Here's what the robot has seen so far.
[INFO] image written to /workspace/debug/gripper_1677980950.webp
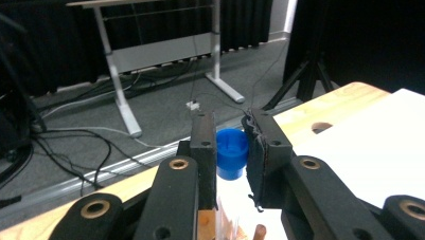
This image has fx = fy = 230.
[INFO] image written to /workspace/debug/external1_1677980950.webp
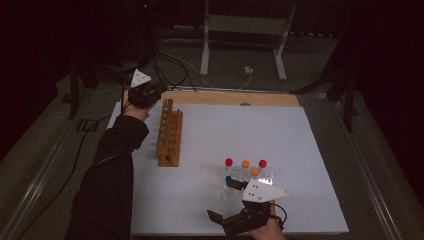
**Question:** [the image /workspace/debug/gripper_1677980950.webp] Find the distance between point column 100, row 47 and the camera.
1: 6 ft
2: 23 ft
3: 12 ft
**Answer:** 1

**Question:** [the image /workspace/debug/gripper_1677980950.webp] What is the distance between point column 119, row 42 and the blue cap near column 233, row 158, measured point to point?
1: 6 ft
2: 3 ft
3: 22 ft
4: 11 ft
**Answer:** 1

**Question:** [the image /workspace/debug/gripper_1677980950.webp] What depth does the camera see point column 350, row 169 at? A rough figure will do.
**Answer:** 1 ft

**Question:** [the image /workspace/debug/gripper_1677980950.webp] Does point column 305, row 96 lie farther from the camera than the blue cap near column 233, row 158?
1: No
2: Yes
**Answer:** 2

